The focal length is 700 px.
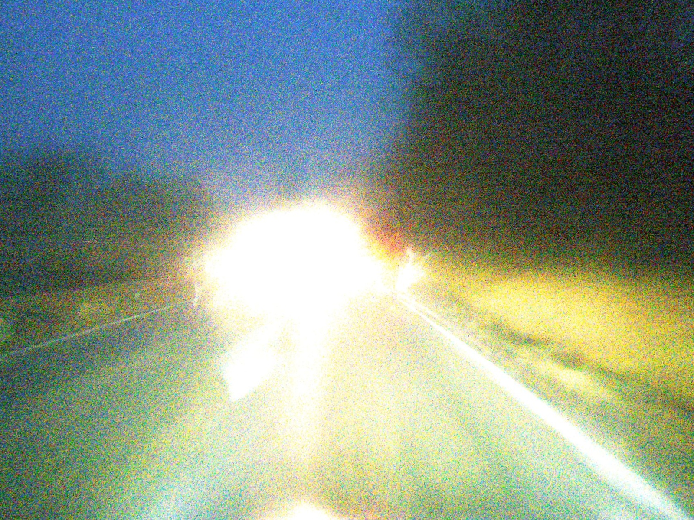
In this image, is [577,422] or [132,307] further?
[132,307]

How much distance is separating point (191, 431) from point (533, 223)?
881 inches

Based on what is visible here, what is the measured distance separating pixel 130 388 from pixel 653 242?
11.4 meters

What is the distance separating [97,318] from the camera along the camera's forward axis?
17.1 m

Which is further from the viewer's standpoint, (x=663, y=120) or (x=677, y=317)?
(x=663, y=120)

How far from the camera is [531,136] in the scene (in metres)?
24.1

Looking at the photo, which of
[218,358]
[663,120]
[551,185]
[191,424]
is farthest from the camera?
[551,185]

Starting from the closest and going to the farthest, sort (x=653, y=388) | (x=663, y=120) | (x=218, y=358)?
(x=653, y=388)
(x=218, y=358)
(x=663, y=120)

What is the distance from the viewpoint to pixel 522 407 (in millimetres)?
7316

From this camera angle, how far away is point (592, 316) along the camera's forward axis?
12122 mm

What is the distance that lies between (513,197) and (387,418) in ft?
75.9

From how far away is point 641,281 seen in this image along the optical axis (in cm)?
1265

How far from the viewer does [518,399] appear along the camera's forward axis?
7.74m

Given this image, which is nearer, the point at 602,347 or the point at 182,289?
the point at 602,347

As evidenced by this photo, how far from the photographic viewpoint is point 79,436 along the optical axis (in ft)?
19.9

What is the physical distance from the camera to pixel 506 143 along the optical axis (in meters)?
26.2

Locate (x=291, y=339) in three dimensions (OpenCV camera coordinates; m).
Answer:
(-1.01, 1.39, 12.86)

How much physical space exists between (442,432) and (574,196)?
1699 centimetres

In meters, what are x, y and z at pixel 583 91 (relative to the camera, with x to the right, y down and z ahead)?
(6.59, -4.47, 19.26)

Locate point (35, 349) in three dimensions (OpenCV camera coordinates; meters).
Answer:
(-5.13, 1.40, 11.72)

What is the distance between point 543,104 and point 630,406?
22.4 metres

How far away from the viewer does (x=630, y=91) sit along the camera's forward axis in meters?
18.9

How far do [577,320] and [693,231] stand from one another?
374 cm
